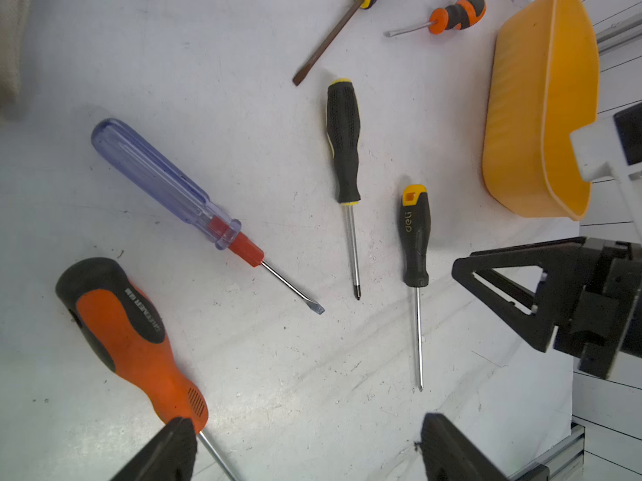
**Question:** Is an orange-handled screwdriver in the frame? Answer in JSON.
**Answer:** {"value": true}

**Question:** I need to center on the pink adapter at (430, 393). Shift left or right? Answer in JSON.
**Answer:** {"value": null}

